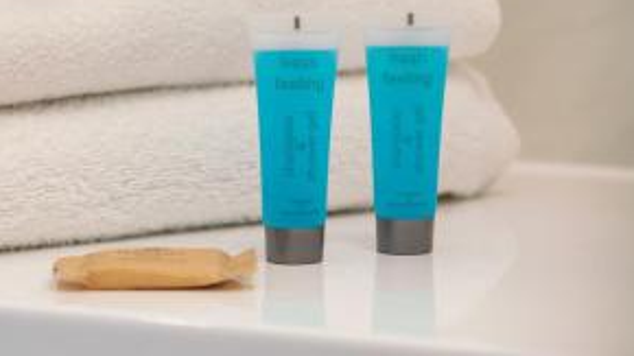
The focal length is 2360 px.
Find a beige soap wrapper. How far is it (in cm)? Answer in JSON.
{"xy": [154, 269], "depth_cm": 93.8}
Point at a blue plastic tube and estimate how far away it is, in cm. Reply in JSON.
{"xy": [294, 134], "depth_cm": 98.7}
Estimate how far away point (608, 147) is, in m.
1.246
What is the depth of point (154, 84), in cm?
109.0
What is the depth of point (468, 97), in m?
1.163
